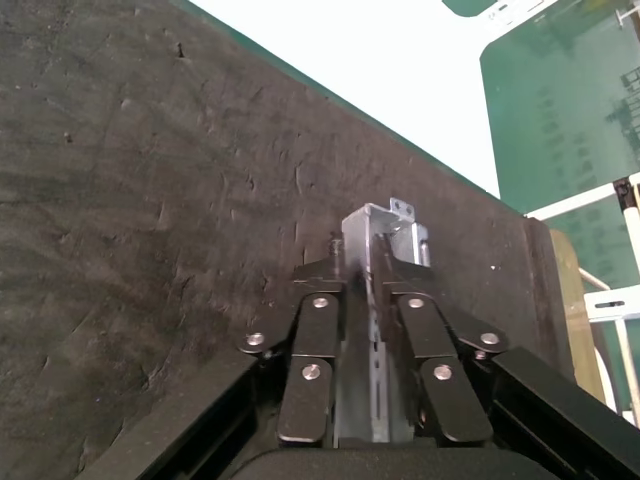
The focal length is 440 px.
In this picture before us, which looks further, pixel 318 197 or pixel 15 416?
pixel 318 197

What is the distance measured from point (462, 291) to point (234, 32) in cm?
17.0

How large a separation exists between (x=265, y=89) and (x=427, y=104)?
0.356 meters

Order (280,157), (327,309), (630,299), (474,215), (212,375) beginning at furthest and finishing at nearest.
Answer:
1. (630,299)
2. (474,215)
3. (280,157)
4. (327,309)
5. (212,375)

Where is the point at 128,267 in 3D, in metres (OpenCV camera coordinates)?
(-0.055, 0.008, 0.126)

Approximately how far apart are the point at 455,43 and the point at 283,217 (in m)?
0.517

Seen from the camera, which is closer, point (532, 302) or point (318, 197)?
point (318, 197)

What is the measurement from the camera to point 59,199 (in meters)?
0.120

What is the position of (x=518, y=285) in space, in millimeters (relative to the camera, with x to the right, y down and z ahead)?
(129, 30, 278)

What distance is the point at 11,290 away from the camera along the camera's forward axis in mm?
107

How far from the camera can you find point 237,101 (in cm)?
17.3

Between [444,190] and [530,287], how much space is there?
0.322 ft

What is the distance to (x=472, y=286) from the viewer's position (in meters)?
0.244

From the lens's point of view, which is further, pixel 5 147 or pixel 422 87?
pixel 422 87

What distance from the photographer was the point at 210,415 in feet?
0.283

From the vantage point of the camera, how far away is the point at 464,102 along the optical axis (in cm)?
55.1

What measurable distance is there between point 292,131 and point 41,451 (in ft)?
0.456

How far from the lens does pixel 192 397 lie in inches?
3.47

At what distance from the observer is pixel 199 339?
132mm

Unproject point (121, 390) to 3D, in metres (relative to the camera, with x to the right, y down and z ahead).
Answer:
(-0.052, 0.040, 0.115)

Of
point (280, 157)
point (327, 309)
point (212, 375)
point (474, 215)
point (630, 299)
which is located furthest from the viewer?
point (630, 299)

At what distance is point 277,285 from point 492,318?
0.485ft

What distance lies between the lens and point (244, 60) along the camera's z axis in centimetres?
18.2
